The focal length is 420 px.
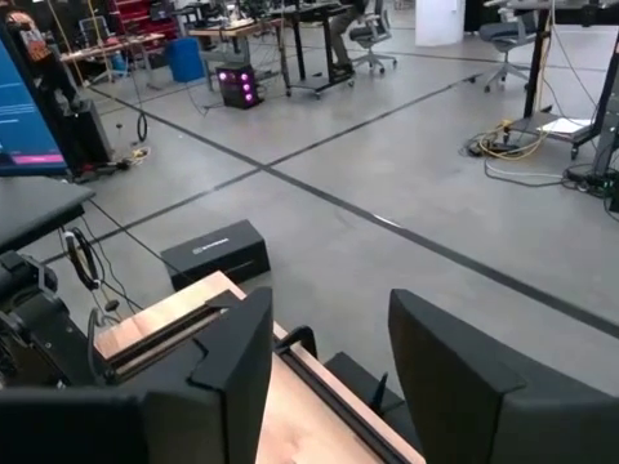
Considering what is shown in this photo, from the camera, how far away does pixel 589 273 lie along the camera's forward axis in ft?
6.859

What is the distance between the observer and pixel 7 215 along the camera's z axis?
3.549 feet

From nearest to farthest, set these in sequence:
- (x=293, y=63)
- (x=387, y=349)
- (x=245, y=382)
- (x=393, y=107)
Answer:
(x=245, y=382)
(x=387, y=349)
(x=393, y=107)
(x=293, y=63)

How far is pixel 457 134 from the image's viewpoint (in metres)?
3.680

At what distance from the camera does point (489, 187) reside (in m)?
2.885

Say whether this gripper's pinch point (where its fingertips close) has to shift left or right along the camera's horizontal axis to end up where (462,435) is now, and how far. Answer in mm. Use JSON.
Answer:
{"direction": "right", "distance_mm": 19}

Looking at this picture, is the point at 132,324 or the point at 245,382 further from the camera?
the point at 132,324

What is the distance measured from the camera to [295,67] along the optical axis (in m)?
5.667

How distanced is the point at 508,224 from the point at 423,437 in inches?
105.77

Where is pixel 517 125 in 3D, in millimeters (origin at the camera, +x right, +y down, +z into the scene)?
(1683, -863, 3431)

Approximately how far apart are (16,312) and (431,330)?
44.2cm

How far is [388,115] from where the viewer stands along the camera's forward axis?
4.287 metres

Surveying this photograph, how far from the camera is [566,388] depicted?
60 mm

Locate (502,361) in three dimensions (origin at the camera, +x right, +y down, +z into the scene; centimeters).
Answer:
(3.1, 2.1, 6.8)

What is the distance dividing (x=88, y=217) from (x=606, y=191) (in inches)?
142.93

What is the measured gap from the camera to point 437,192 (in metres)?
2.921

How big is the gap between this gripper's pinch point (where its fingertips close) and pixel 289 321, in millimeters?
1991

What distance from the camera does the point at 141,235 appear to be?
2.888 metres

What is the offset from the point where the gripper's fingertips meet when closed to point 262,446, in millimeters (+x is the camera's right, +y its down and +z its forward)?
(-78, 309, 522)

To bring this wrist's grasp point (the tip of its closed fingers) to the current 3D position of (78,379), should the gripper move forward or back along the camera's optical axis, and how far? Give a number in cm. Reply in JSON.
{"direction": "forward", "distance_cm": 29.3}

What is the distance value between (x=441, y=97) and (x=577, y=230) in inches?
102.09

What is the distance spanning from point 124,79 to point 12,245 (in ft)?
20.292

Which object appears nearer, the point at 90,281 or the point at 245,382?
the point at 245,382

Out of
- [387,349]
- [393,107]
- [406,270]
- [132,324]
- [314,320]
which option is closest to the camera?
[132,324]

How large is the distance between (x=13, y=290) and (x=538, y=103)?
3893 mm

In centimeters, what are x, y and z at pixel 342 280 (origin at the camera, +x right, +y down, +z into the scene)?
(17.6, 26.1, 227.2)
